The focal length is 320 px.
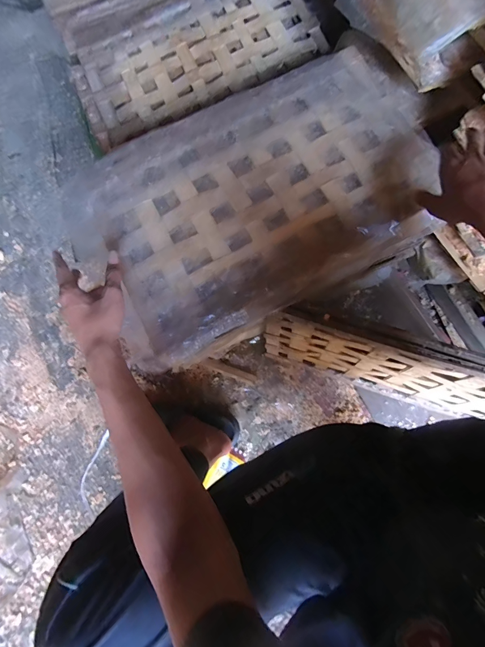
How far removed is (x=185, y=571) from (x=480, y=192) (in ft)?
1.634

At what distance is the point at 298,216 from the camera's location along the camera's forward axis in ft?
1.655

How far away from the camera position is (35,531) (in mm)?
747

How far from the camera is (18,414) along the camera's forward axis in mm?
801

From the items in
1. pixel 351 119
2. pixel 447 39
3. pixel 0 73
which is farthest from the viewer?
pixel 0 73

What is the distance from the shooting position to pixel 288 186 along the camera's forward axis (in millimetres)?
511

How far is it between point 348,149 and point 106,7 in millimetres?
676

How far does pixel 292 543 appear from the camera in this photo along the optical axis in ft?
1.165

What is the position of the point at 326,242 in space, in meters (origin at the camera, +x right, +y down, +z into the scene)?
(0.130, -0.125, 0.491)

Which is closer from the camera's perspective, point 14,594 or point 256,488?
point 256,488

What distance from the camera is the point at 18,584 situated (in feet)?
2.399

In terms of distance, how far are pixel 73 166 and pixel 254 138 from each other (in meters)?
0.694

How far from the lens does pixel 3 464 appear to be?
0.781 metres

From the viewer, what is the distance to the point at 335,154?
1.748ft

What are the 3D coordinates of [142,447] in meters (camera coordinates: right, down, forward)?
(-0.102, 0.127, 0.324)

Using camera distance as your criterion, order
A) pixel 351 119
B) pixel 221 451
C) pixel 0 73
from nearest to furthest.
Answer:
pixel 351 119
pixel 221 451
pixel 0 73

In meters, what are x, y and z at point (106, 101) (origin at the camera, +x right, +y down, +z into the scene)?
(-0.306, -0.502, 0.718)

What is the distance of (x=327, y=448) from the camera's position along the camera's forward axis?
0.414 metres

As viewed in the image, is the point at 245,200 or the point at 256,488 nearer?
the point at 256,488

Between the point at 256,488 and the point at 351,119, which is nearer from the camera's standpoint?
the point at 256,488

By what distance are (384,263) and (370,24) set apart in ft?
1.358

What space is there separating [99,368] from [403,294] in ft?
2.450

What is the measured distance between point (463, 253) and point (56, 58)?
1.282 meters
